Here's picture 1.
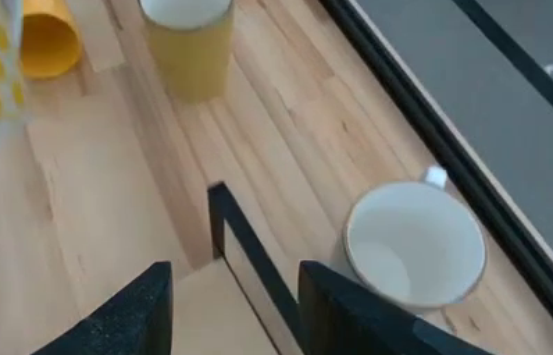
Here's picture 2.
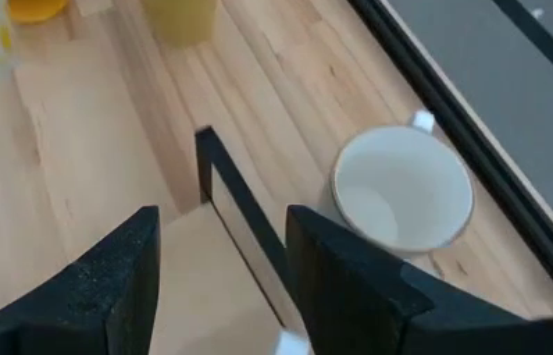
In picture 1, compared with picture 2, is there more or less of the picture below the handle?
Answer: less
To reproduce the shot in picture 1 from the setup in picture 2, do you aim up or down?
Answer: up
